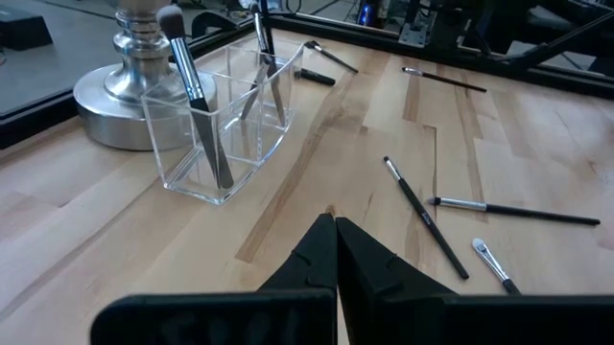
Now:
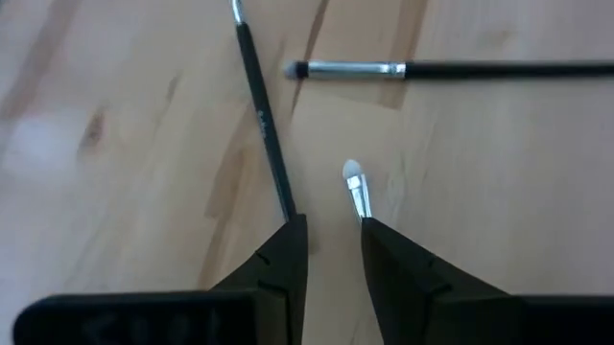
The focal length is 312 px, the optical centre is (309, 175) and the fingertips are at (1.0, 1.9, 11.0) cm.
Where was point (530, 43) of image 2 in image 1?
[535, 206]
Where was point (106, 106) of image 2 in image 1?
[335, 202]
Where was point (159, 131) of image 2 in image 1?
[368, 216]
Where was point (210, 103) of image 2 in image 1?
[392, 208]
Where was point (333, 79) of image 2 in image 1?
[451, 207]
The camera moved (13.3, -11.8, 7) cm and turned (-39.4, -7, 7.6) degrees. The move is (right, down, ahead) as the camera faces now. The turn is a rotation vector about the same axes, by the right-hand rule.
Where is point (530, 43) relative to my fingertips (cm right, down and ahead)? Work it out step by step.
Same point in image 1: (535, 206)
Lens distortion: small
Without the rotation = (535, 206) rotated by (39.4, 7, -7.6) degrees = (657, -96)
Shift in y = -96 - 43 = -139 px
Pixels from centre = -96 - 175 = -271 px
Depth = (focal length · move down - pixels from centre · move ahead) / shift = (312 · (-11.8) - (-271) · 7) / (-139) = (-3681.6 - (-1897)) / (-139) = -1784.6 / (-139) = 12.8 cm
Right of the camera ≈ 9.2 cm
Down from the camera ≈ -5.5 cm
Offset = (right, down, depth) - fingertips = (9.2, -5.5, 12.8) - (1.0, 1.9, 11.0) = (8.2, -7.4, 1.8) cm
Between the fingers? no
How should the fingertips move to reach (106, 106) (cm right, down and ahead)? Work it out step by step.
Same point in image 1: (335, 202)
Lens distortion: small
Without the rotation = (335, 202) rotated by (39.4, 7, -7.6) degrees = (373, -49)
Shift in x = 373 - 106 = 267 px
Pixels from centre = 373 - 309 = 64 px
Depth = (focal length · move right - pixels from centre · move ahead) / shift = (312 · 13.3 - 64 · 7) / 267 = (4149.6 - 448) / 267 = 3701.6 / 267 = 13.9 cm
Right of the camera ≈ -9.2 cm
Down from the camera ≈ -3.1 cm
Offset = (right, down, depth) - fingertips = (-9.2, -3.1, 13.9) - (1.0, 1.9, 11.0) = (-10.2, -5.0, 2.9) cm
Between the fingers? no
